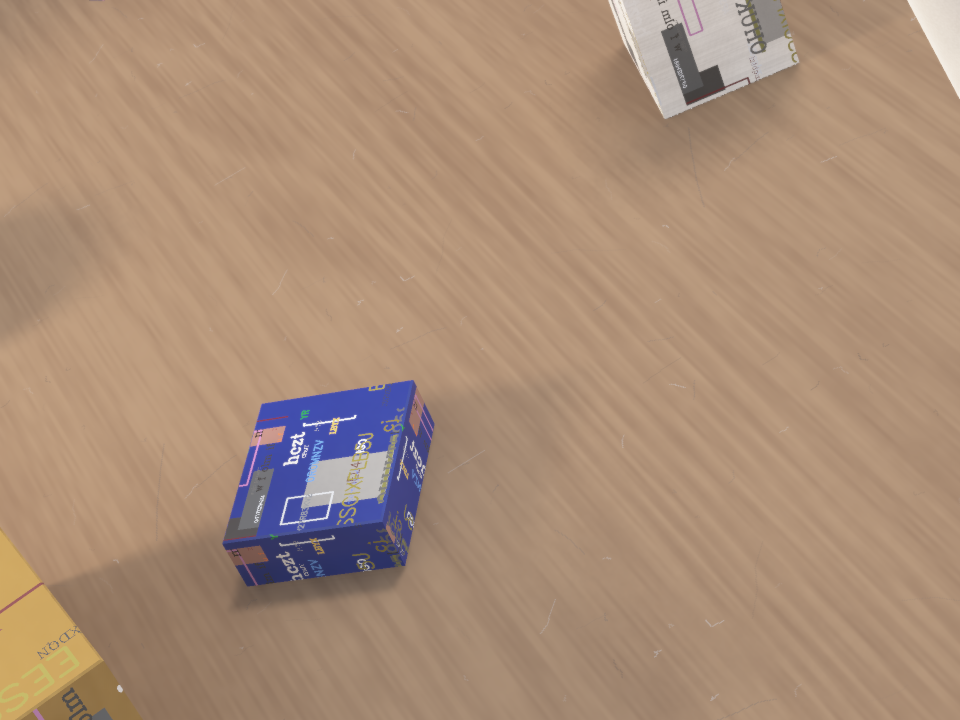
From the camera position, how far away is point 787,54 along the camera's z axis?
111.7 centimetres

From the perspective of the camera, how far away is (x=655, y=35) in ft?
3.595

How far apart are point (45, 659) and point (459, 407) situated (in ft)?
0.776

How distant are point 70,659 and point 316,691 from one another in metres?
0.115

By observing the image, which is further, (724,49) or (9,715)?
(724,49)

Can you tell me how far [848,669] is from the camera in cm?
85.3

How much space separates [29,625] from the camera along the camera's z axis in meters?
0.873

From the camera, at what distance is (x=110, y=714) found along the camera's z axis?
860 millimetres

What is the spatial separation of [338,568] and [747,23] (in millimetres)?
322

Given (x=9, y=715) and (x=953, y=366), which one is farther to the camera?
(x=953, y=366)

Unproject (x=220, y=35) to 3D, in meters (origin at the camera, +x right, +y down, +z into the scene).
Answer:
(-0.140, -0.175, 1.315)

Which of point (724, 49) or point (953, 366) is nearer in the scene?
point (953, 366)

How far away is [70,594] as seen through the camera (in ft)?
3.348

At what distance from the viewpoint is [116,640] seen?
990 mm

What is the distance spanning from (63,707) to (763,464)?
28.2 cm

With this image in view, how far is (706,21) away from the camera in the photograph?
109.7 cm

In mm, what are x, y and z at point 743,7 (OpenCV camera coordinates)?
(118, -158, 1097)

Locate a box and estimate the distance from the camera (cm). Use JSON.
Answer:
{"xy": [330, 484], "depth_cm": 97.3}
